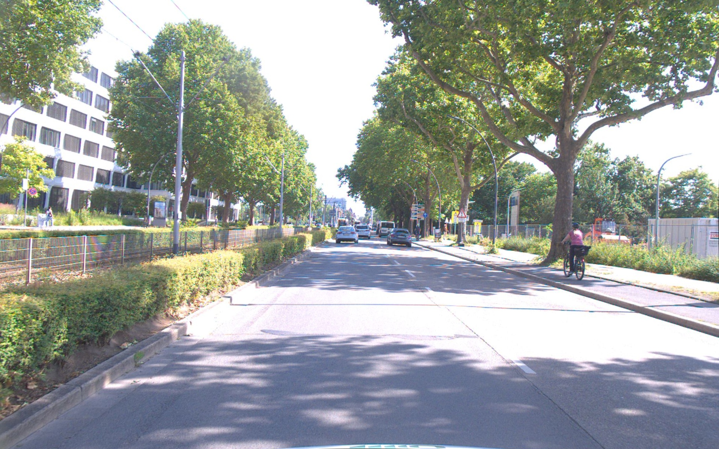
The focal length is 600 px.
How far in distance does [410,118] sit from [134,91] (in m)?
38.4

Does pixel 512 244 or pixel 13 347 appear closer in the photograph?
pixel 13 347

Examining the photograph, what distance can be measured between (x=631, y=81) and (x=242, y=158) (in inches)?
2168

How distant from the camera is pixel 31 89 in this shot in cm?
3179

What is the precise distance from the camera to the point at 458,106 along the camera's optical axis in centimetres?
4126

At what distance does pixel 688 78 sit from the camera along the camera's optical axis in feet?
80.6

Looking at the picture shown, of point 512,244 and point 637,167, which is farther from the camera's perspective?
point 637,167

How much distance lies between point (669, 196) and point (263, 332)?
7869 cm

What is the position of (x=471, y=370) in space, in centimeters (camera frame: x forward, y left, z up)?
(663, -116, -157)

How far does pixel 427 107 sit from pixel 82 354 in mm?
37466

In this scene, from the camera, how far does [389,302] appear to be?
12.6 meters

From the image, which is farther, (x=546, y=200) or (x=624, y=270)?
(x=546, y=200)

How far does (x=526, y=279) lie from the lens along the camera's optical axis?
2102cm

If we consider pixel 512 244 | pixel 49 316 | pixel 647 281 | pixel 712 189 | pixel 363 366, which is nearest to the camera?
pixel 49 316

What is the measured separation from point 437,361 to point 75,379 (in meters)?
3.82

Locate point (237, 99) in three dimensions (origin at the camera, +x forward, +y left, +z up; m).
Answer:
(72.87, 15.36, 13.95)

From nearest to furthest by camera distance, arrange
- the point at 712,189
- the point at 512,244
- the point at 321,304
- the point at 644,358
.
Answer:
1. the point at 644,358
2. the point at 321,304
3. the point at 512,244
4. the point at 712,189

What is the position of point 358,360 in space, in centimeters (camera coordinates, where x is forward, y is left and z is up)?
(702, 7, -154)

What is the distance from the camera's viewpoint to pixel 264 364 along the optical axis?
678cm

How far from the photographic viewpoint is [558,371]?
6.85 metres

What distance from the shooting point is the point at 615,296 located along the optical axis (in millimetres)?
15053

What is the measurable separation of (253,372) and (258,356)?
733mm

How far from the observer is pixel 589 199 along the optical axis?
73461mm
